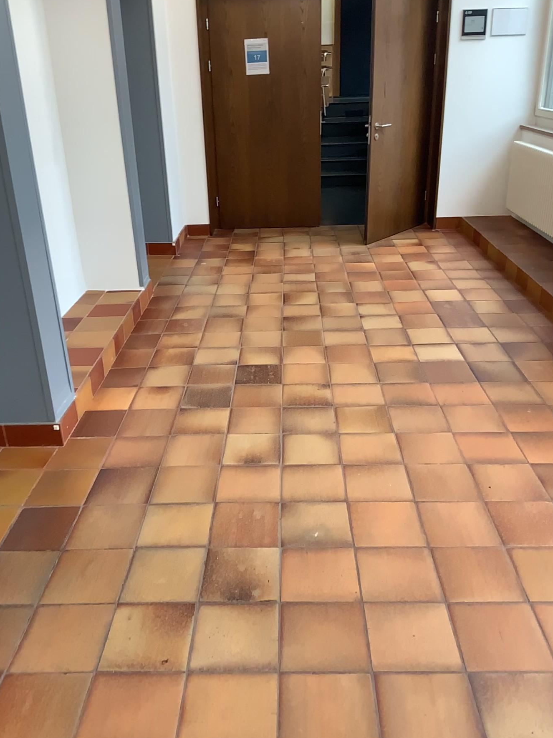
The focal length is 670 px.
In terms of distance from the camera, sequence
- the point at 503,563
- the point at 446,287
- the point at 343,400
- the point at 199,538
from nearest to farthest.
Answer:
1. the point at 503,563
2. the point at 199,538
3. the point at 343,400
4. the point at 446,287

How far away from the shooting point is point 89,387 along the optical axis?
338cm

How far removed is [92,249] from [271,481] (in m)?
2.57

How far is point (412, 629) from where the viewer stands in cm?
193

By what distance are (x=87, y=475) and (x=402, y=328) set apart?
7.15 feet

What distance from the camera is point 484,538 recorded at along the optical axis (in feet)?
7.52

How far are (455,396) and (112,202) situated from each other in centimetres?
259

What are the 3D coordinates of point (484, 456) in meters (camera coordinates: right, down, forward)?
(0.86, 0.36, 2.76)

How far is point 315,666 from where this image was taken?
182 cm

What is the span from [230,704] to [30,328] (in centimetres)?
169

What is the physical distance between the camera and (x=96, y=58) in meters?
3.99

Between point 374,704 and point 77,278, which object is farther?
point 77,278

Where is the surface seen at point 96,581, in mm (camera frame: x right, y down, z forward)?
(-575, 677, 2136)

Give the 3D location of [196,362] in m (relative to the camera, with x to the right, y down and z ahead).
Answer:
(-0.44, -0.04, 3.69)

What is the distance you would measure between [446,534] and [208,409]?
1.32 meters

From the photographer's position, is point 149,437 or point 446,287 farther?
point 446,287

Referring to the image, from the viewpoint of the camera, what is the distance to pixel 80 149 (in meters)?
4.23

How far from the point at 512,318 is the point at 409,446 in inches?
69.3

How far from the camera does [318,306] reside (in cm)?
449

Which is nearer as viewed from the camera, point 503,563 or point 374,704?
point 374,704

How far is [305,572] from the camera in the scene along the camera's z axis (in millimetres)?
2158

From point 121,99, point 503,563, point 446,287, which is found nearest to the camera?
point 503,563

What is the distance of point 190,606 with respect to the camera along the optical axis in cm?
203
